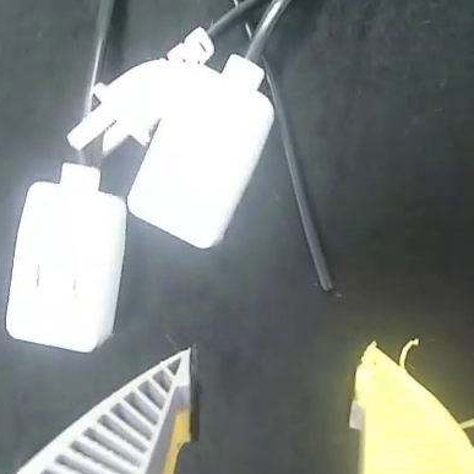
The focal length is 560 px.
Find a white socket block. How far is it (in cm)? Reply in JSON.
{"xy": [67, 260], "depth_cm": 16.7}
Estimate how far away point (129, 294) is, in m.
0.182
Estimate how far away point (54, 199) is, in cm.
16.7
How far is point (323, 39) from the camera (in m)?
0.167
